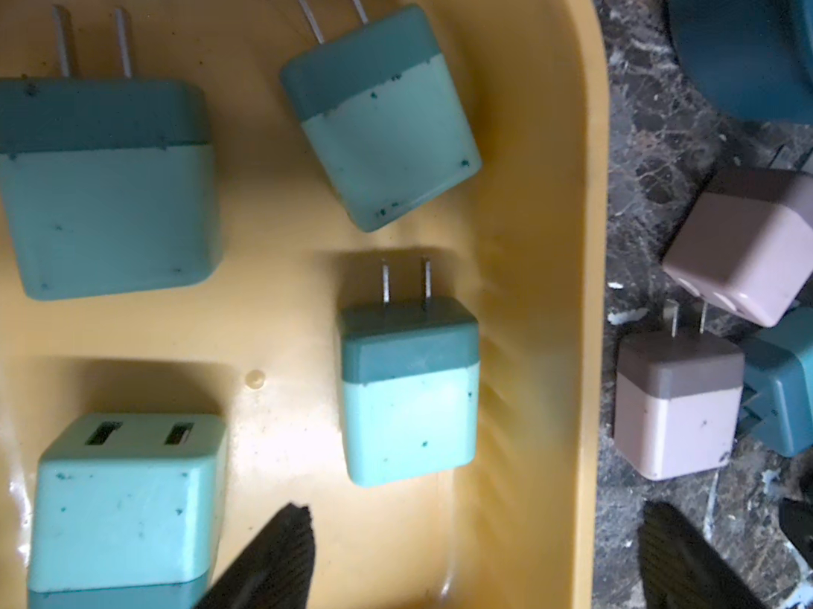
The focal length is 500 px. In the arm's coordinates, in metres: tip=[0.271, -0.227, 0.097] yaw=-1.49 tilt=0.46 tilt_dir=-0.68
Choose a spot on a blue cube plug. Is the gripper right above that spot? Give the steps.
Blue cube plug: at (803, 379)
Where the gripper would land: (412, 403)
Gap right in the picture ≈ 0.152 m
Gap up in the picture ≈ -0.012 m (measured parallel to the ground, though from here the point appears above the landing spot)
Picture right, in the arm's axes = (cos(yaw), sin(yaw)) = (cos(-1.49), sin(-1.49)) = (0.081, -0.997)
Picture up, in the arm's axes = (-sin(yaw), cos(yaw)) = (0.997, 0.081)
Move = gap right · picture right + gap up · picture up = 0.152 · (0.081, -0.997) + (-0.012) · (0.997, 0.081) = (0.000, -0.153) m
Goal = tip + move = (0.271, -0.227) + (0.000, -0.153) = (0.271, -0.380) m
Length of the move = √(0.000² + (-0.153)²) = 0.153 m
Lined up (within 0.02 m)? 0.153 ≥ 0.02, so no
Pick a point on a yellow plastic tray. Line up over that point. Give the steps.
Yellow plastic tray: at (571, 195)
Where the gripper would land: (412, 403)
Gap right in the picture ≈ 0.032 m
Gap up in the picture ≈ 0.057 m
Picture right, in the arm's axes = (cos(yaw), sin(yaw)) = (cos(-1.49), sin(-1.49)) = (0.081, -0.997)
Picture up, in the arm's axes = (-sin(yaw), cos(yaw)) = (0.997, 0.081)
Move = gap right · picture right + gap up · picture up = 0.032 · (0.081, -0.997) + 0.057 · (0.997, 0.081) = (0.059, -0.027) m
Goal = tip + move = (0.271, -0.227) + (0.059, -0.027) = (0.330, -0.254) m
Length of the move = √(0.059² + (-0.027)²) = 0.065 m
Lined up to begin with (within 0.02 m)? 0.065 ≥ 0.02, so no
